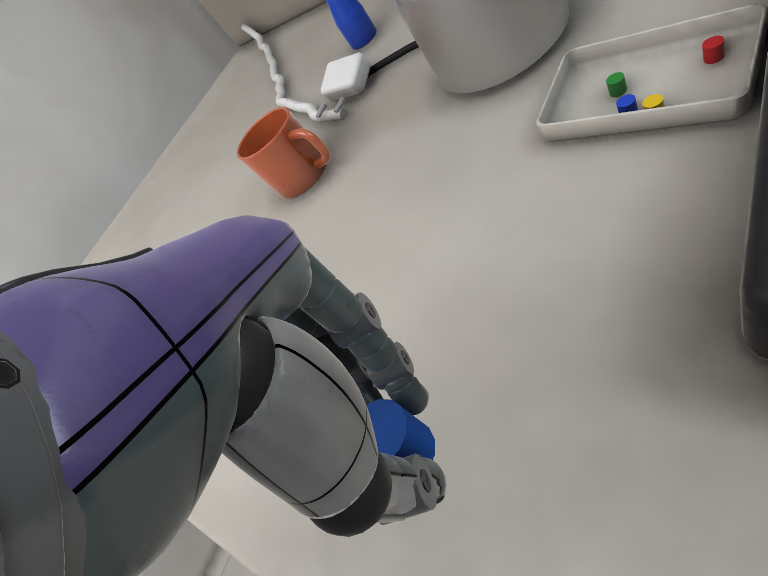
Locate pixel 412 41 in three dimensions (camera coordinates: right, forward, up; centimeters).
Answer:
(4.2, 68.6, 36.5)

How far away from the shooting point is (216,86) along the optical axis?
1182 mm

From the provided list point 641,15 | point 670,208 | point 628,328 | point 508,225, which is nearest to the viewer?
point 628,328

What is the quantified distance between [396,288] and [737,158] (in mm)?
268

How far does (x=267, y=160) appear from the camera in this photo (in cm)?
57.3

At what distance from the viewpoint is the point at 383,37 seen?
29.70 inches

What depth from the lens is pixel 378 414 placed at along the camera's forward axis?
0.17 meters

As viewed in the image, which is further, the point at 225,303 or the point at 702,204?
the point at 702,204

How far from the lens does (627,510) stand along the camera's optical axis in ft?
0.80

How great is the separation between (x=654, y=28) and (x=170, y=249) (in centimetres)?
45.1

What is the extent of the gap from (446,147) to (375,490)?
44.4 centimetres

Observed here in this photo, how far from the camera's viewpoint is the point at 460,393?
13.11 inches

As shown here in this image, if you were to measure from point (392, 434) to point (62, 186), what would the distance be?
1.27 meters

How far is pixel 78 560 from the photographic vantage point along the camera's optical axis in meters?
0.05

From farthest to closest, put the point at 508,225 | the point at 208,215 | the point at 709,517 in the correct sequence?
the point at 208,215
the point at 508,225
the point at 709,517

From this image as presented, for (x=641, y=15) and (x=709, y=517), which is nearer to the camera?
(x=709, y=517)

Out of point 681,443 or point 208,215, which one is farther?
point 208,215

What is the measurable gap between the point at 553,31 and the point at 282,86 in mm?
548

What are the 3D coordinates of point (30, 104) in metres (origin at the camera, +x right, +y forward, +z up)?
(-0.814, 1.068, 0.422)

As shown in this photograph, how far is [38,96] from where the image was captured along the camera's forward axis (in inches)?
42.47

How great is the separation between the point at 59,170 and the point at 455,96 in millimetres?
1040

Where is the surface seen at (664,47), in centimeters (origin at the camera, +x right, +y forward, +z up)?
(23.9, 39.6, 20.5)

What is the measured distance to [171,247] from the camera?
9.6 cm
